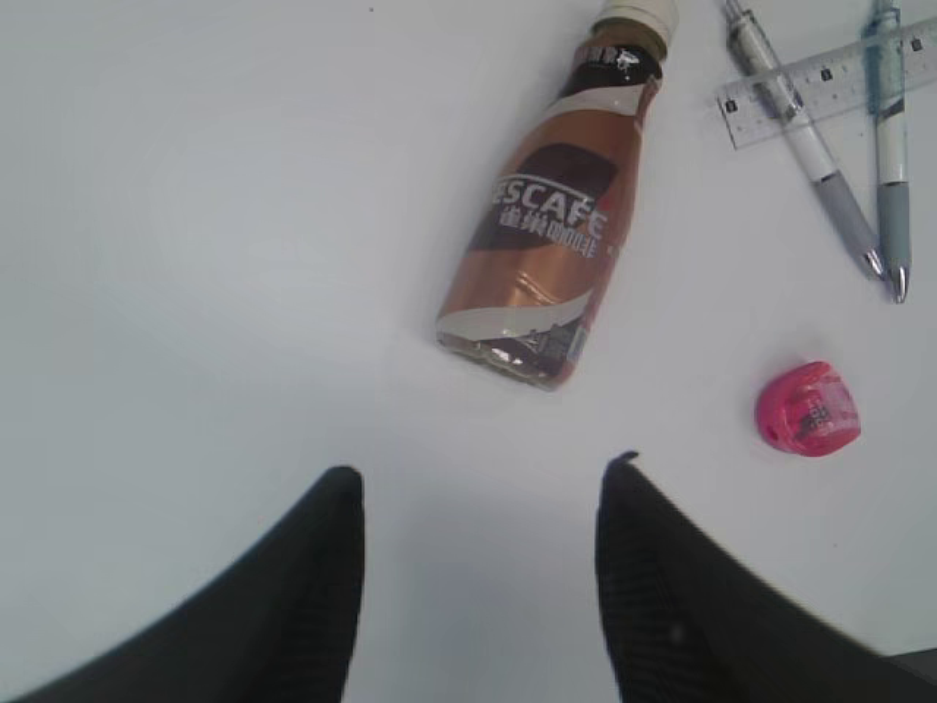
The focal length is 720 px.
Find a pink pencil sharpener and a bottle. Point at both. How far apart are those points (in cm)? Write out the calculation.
Pink pencil sharpener: pixel (808, 416), depth ≈ 31.8 cm
Bottle: pixel (535, 270), depth ≈ 26.0 cm
Offset in the image plane ≈ 13.9 cm
Depth offset = 31.8 - 26.0 = 5.8 cm
Distance = √(offset in the image plane² + depth offset²) = √(13.9² + 5.8²) = 15.1 cm
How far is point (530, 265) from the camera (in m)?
0.260
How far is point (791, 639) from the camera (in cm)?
7.2
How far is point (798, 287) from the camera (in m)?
0.337
